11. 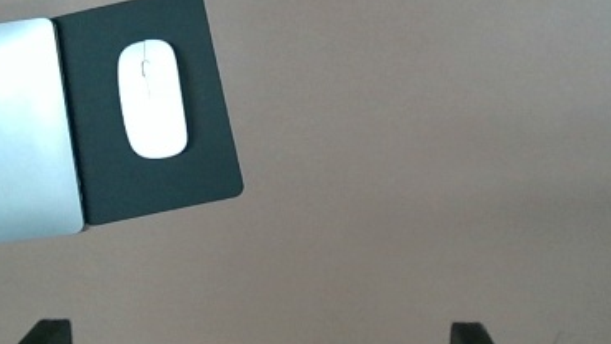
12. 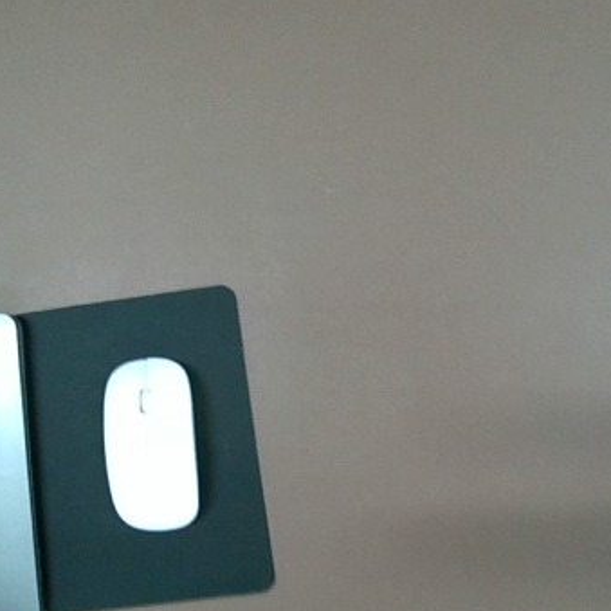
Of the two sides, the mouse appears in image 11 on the left.
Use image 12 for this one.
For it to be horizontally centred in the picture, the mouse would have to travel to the right.
